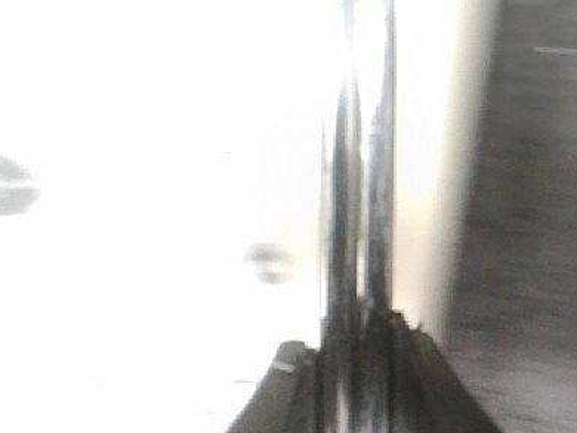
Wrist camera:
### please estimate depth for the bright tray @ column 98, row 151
0.182 metres

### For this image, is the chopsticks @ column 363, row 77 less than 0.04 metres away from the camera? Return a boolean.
false

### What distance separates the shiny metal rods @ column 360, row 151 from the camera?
0.105 metres

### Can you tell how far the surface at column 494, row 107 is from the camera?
0.164 metres

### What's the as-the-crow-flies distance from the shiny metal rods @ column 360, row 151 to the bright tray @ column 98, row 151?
0.095 metres

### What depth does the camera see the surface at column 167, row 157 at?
0.179 metres

